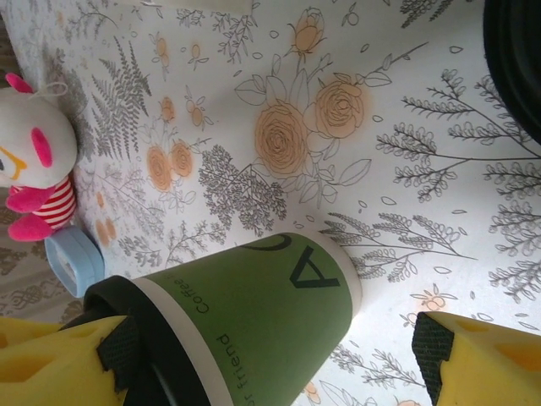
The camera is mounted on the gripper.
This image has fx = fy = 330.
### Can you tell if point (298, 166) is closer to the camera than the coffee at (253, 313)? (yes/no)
No.

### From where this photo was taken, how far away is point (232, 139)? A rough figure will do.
The camera is 21 cm from point (232, 139).

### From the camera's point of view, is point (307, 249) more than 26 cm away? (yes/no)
No.

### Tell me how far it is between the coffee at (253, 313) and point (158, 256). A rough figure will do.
25 cm

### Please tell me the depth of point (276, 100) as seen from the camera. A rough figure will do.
Around 18 cm.

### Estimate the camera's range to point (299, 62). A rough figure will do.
Somewhere near 16 cm.

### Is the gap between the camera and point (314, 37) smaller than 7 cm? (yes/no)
No.

